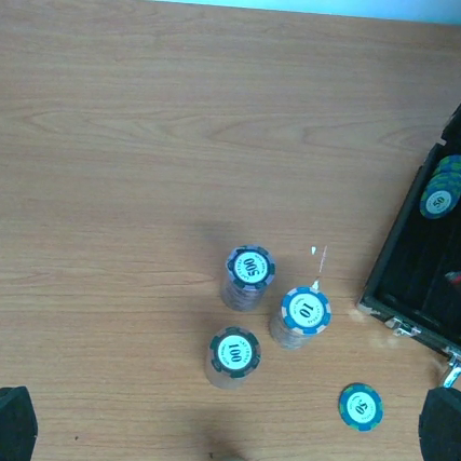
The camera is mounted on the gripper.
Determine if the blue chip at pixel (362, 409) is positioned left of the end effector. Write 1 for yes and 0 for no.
0
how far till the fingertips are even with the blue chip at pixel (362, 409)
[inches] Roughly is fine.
It's 8in.
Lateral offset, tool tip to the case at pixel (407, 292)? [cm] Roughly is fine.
Maybe 17cm right.
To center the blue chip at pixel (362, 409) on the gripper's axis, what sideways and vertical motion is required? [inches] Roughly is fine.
Move the gripper 5in right and 8in down.
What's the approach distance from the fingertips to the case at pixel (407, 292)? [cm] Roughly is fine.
Approx. 29cm.
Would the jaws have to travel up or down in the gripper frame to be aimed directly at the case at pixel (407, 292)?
It's down in the gripper's frame.
